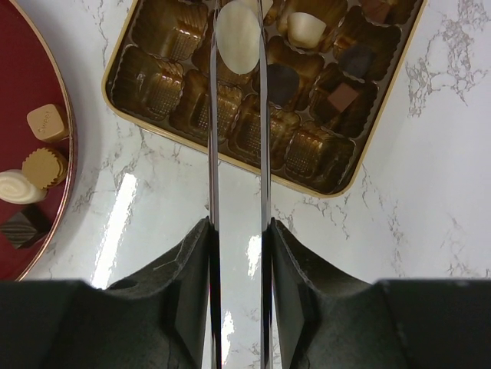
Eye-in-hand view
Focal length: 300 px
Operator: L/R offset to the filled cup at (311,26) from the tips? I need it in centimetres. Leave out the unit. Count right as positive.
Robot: 5.2
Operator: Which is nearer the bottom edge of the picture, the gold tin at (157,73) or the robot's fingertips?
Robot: the robot's fingertips
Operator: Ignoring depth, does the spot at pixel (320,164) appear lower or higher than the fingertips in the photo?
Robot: higher
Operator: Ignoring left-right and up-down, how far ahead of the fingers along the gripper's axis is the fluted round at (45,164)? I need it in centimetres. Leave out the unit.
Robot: 7.8
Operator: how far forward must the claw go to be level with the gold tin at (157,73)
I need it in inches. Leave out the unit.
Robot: 5.7
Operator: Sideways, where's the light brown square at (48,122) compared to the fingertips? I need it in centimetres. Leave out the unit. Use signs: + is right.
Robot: -15.0
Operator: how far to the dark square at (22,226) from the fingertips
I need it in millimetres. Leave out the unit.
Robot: 188
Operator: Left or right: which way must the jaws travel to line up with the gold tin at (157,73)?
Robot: left
